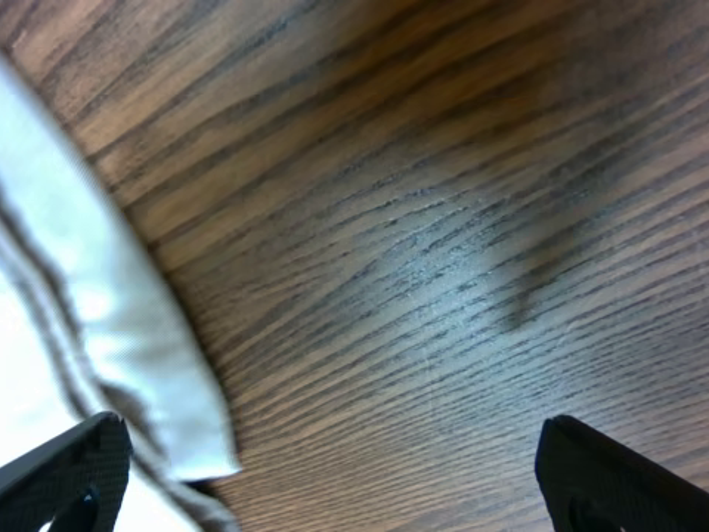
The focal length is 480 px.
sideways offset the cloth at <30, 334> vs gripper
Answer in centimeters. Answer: left by 8.3 centimeters
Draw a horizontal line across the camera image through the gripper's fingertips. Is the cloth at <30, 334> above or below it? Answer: above
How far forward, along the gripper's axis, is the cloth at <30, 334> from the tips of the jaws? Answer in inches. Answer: around 1.5 inches
